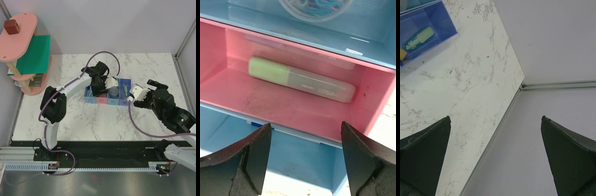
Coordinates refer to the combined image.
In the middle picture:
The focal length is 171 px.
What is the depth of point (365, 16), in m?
0.16
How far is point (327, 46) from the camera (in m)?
0.11
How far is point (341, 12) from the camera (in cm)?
15.9
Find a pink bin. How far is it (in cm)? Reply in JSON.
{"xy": [205, 65], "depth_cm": 17.4}
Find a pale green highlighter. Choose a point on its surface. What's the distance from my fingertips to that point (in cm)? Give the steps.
Where the fingertips would meet: pixel (306, 126), depth ≈ 14.9 cm
Pale green highlighter: pixel (301, 79), depth ≈ 18.5 cm
Ahead = object depth − fingertip depth = 18.5 − 14.9 = 3.6 cm
Right of the fingertips ≈ -0.6 cm
Down from the fingertips ≈ -4.6 cm
Distance = √(ahead² + right² + down²) = √(3.6² + (-0.6)² + (-4.6)²) = 5.9 cm
